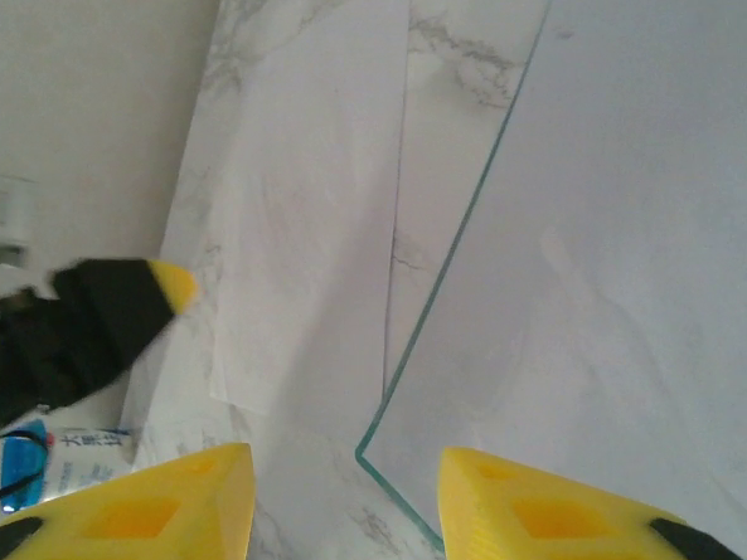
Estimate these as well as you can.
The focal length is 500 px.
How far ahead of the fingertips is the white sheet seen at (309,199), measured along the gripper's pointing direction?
around 27.5 cm
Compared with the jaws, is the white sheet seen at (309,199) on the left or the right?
left
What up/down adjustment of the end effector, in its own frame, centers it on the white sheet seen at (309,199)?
2.4 cm down
